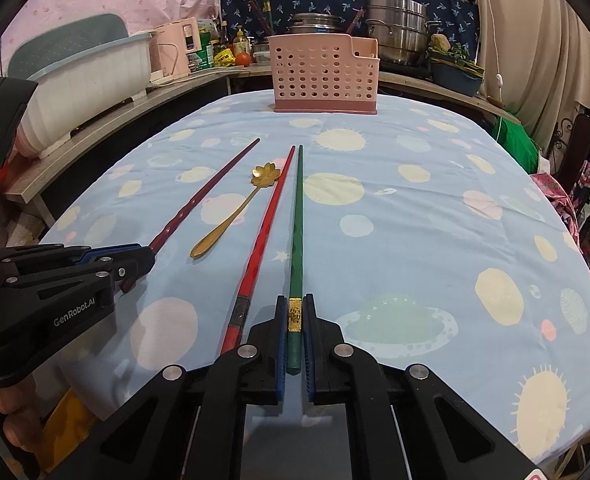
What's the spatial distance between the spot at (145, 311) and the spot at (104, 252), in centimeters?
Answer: 4.6 cm
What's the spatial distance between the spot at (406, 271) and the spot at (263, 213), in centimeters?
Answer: 11.4 cm
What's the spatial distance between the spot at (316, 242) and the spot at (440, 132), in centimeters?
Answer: 32.9 cm
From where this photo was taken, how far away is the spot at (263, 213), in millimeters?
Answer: 189 mm
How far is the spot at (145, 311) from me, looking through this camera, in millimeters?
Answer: 130 mm
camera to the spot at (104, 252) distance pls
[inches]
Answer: 4.4 in
